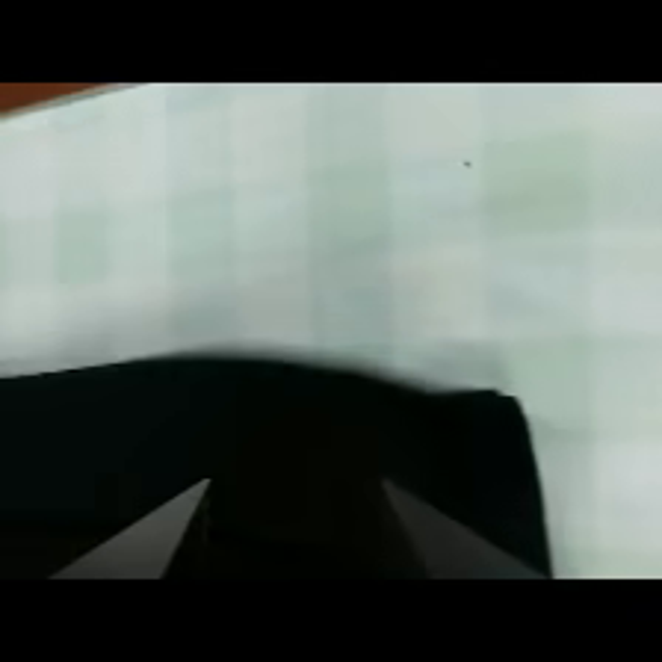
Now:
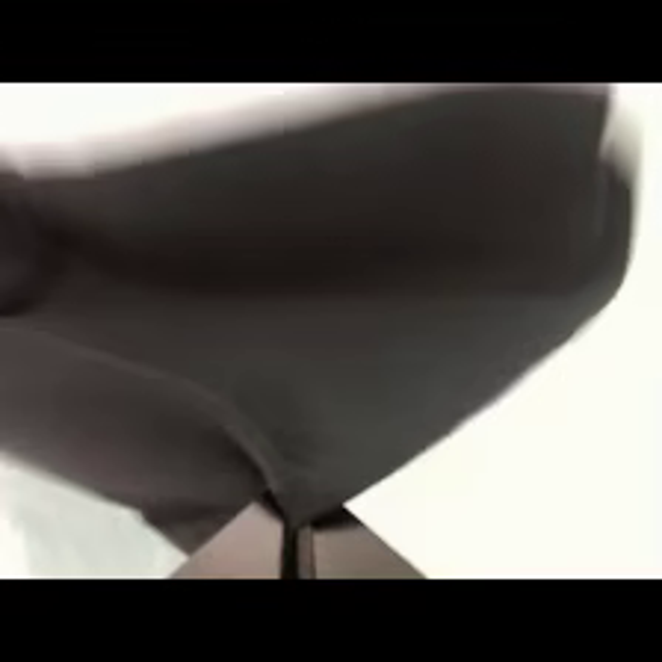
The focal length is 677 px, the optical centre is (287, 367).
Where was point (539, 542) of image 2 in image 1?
out of view
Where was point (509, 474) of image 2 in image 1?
out of view
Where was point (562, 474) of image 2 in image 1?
out of view
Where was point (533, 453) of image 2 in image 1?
out of view
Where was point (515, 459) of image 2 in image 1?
out of view
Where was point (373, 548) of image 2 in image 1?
on the gripper
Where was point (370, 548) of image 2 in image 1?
on the gripper
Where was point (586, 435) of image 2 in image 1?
out of view
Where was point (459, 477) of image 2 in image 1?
out of view
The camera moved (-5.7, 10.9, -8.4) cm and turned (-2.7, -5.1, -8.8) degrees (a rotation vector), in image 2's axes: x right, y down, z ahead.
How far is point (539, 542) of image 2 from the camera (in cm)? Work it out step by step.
Same point in image 1: out of view, so can't triangulate
Estimated depth ≈ 37.9 cm
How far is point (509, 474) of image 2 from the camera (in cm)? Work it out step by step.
Same point in image 1: out of view, so can't triangulate
Estimated depth ≈ 38.6 cm
